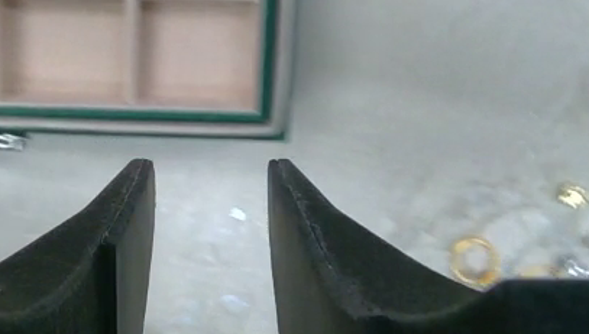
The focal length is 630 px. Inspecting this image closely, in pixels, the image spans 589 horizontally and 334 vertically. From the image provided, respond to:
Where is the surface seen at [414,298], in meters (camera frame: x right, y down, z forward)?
(0.013, 0.015, 0.076)

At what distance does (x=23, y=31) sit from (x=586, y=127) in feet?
0.832

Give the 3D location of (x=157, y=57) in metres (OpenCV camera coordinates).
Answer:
(-0.052, -0.041, 0.229)

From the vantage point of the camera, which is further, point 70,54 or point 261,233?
point 261,233

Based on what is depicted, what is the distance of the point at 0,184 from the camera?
0.275 metres

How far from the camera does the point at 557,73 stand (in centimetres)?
30.0

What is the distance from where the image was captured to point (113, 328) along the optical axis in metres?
0.085

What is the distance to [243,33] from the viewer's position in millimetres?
229

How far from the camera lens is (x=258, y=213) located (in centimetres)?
29.7

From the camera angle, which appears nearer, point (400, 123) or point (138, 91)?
point (138, 91)

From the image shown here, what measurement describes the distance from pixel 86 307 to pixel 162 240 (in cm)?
22.9

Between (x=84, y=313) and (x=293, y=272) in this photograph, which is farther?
(x=293, y=272)

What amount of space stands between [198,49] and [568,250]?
0.685 feet

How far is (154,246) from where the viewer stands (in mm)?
295

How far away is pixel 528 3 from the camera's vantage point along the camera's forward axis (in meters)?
0.289

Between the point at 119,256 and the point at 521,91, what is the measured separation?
0.825 ft

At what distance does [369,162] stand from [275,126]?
85 mm

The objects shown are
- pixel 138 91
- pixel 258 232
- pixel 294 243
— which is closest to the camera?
pixel 294 243

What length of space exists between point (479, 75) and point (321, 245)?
8.73 inches

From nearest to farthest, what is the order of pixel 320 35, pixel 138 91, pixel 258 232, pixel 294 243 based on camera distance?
pixel 294 243
pixel 138 91
pixel 320 35
pixel 258 232

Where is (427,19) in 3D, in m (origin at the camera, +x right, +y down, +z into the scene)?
(0.058, -0.066, 0.284)

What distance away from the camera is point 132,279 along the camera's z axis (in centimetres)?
10.4

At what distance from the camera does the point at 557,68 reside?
299 mm
